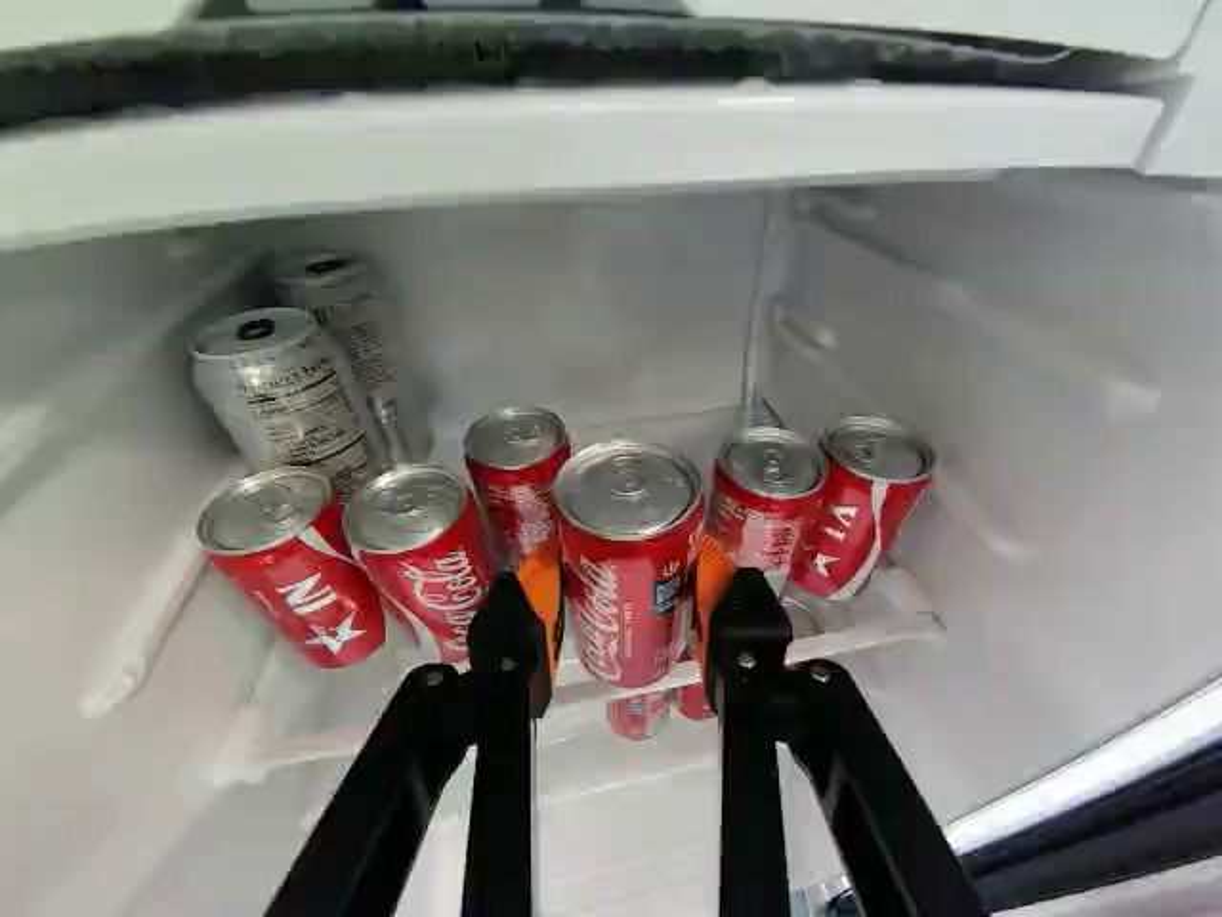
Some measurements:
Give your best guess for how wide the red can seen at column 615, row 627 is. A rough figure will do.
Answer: 5 centimeters
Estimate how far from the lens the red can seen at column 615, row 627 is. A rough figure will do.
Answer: 18 centimeters
